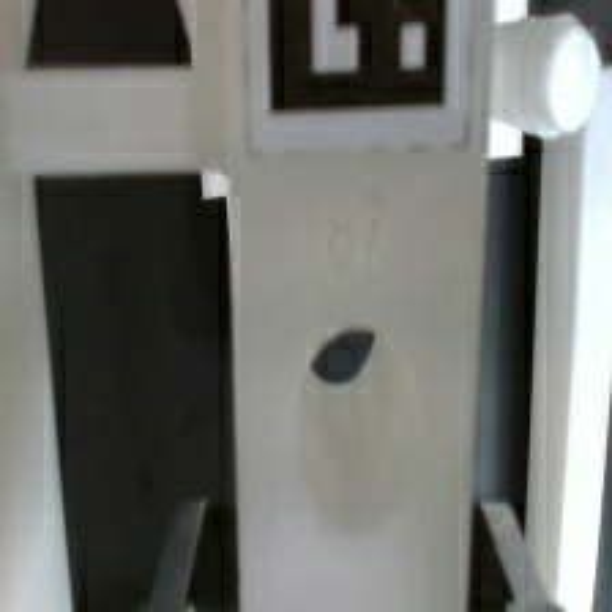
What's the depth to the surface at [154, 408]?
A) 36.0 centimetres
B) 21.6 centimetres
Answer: B
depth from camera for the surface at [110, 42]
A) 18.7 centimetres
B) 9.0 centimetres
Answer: A
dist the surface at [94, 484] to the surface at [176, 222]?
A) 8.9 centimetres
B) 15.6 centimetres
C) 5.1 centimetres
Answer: A
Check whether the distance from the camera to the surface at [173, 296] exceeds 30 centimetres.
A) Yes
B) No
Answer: B
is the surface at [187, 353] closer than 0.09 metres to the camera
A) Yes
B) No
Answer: B
